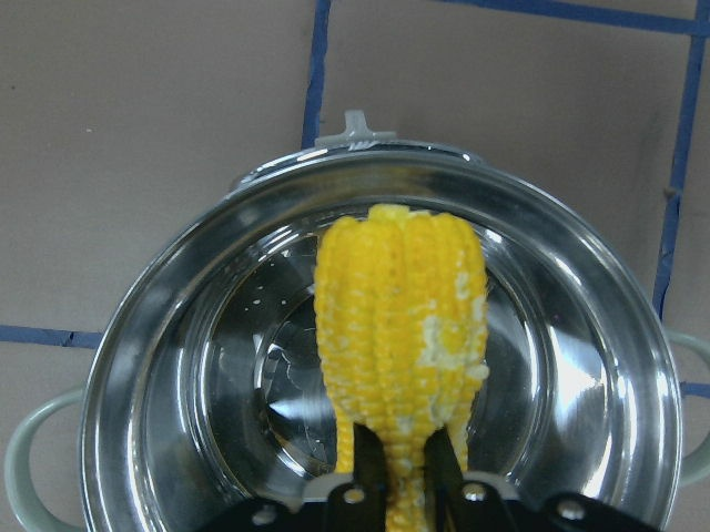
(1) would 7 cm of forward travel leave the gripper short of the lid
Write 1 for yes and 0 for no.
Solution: 1
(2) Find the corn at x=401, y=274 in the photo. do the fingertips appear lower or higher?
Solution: lower
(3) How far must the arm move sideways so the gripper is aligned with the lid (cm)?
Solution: 9 left
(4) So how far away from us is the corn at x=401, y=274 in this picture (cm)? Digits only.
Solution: 15
